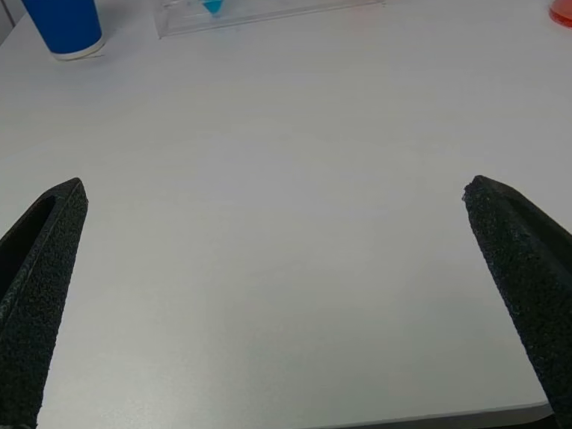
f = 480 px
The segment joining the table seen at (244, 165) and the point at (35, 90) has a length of 262 mm.
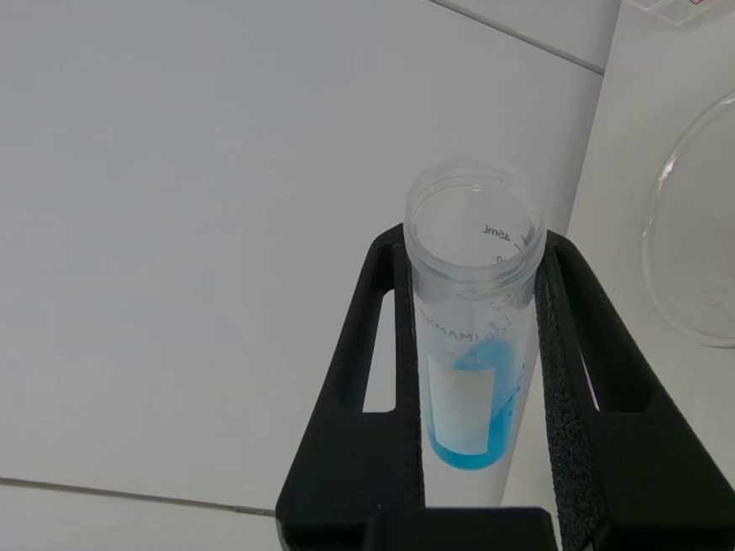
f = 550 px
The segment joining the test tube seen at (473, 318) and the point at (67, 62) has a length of 371 mm.
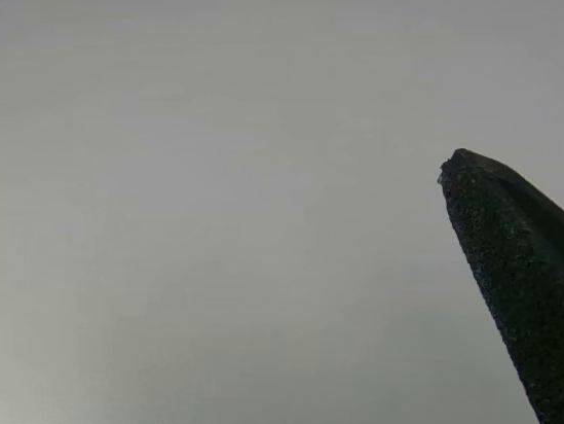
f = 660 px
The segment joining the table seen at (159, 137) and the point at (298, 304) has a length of 119 mm.
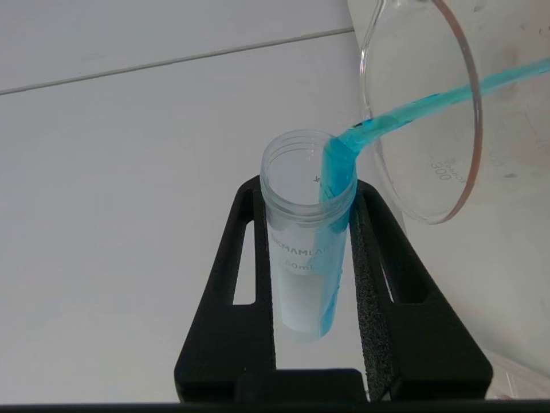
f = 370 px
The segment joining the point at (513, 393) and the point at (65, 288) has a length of 411 mm.
